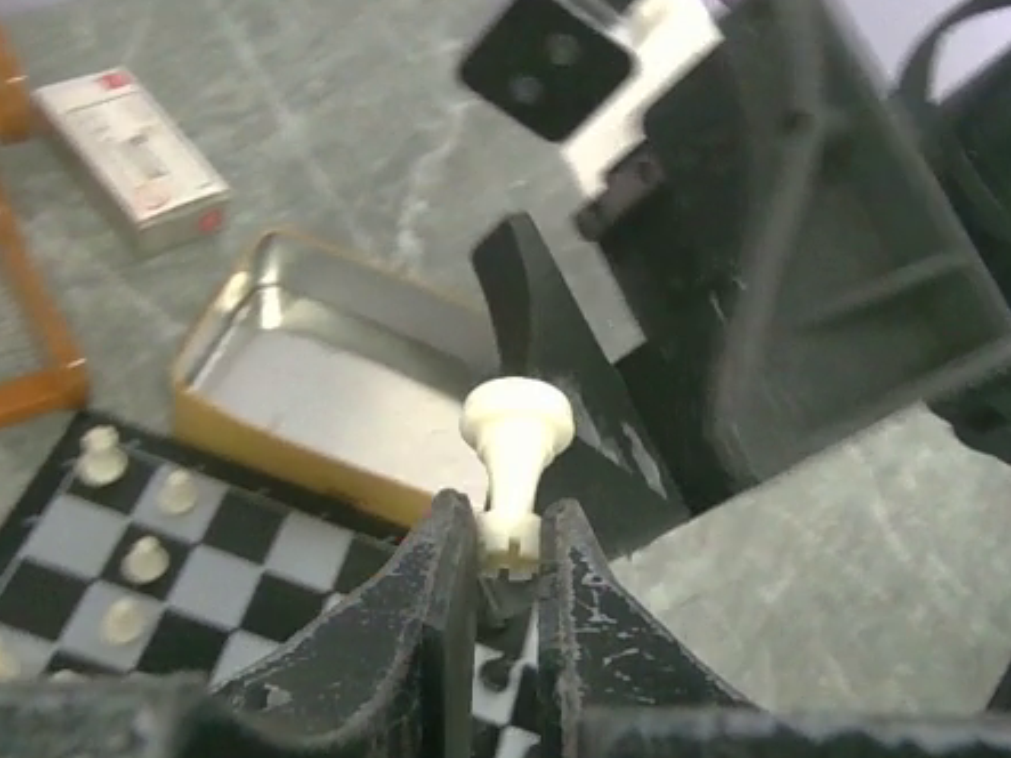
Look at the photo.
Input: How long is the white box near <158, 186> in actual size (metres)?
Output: Approximately 0.115 metres
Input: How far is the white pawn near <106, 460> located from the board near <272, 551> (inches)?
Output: Approximately 3.3 inches
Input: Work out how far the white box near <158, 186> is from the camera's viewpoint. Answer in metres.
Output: Approximately 0.528 metres
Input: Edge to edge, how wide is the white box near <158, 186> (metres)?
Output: Approximately 0.060 metres
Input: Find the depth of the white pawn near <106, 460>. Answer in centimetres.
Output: Approximately 44.4 centimetres
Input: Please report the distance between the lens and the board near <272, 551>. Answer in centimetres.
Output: Approximately 45.5 centimetres
